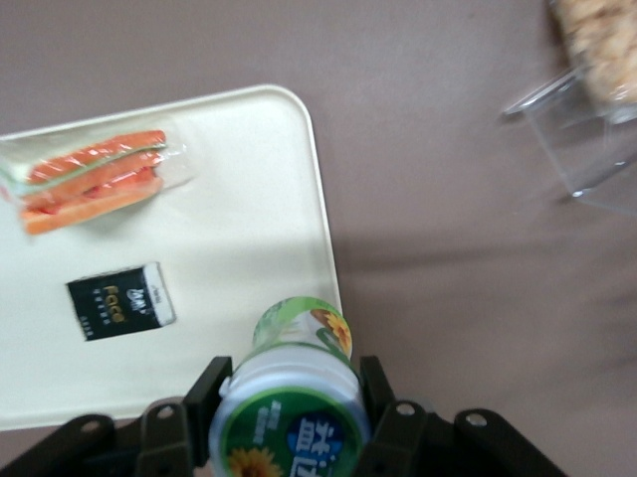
[request] Say which is more distant from the camera: pixel column 430, row 421 or pixel column 535, row 127.
[reply] pixel column 535, row 127
[request] I want to know how far pixel column 389, row 144 is from the camera. Measure in cm.
[reply] 30.6 centimetres
[request] Check: pixel column 290, row 301 nearer than 10 centimetres to camera? Write 1 for yes and 0 for no.
[reply] 0
